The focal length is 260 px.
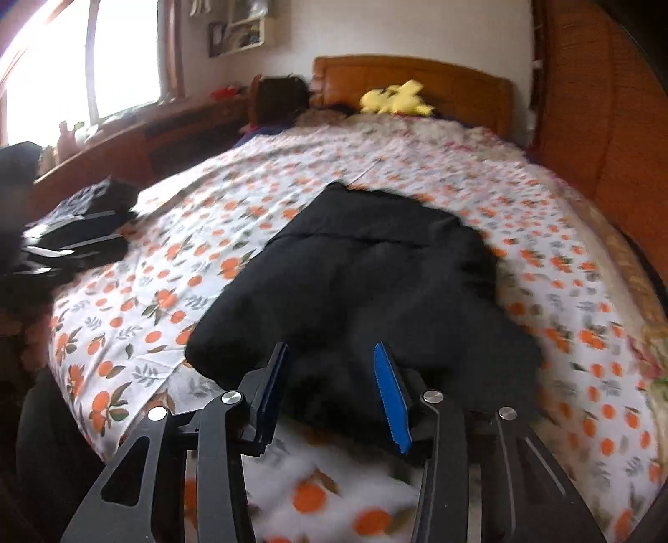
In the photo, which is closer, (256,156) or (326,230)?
(326,230)

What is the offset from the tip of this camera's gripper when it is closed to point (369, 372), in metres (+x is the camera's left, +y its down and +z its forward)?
(-0.017, 0.011, 0.001)

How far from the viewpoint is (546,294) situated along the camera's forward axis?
0.872ft

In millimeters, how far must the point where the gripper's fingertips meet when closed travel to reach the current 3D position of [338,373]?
13

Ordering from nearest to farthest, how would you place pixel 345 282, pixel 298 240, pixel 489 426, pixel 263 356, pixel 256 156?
pixel 489 426
pixel 263 356
pixel 345 282
pixel 298 240
pixel 256 156

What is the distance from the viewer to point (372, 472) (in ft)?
0.425

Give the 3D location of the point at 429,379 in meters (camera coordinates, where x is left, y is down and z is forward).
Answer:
(-0.051, 0.051, 0.125)

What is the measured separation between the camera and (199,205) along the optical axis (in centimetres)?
48.0

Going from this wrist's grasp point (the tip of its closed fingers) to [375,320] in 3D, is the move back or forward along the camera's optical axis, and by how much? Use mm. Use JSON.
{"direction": "forward", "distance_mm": 24}

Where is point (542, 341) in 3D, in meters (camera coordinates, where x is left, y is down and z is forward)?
(-0.233, 0.064, 0.210)

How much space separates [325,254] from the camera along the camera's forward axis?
0.202m

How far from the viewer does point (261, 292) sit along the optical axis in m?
0.171

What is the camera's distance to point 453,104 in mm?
1302

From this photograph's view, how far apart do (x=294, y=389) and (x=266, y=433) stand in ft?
0.217

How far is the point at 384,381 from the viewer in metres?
0.092

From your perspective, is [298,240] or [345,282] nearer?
[345,282]

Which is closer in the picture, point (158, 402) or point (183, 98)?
point (158, 402)

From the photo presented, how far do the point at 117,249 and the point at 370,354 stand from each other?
17.8 cm

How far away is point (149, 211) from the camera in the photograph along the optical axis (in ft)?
1.648

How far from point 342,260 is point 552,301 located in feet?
0.983

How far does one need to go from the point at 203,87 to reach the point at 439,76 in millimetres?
1851

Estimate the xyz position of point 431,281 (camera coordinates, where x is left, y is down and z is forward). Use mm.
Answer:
(-66, -2, 167)

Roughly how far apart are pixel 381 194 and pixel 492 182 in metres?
0.528

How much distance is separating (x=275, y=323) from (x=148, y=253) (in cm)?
36.5

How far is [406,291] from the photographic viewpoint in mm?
166

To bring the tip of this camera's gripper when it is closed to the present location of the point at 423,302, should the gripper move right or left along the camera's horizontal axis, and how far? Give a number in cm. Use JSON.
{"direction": "right", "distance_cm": 5.5}

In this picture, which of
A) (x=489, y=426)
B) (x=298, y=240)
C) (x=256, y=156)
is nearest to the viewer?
(x=489, y=426)
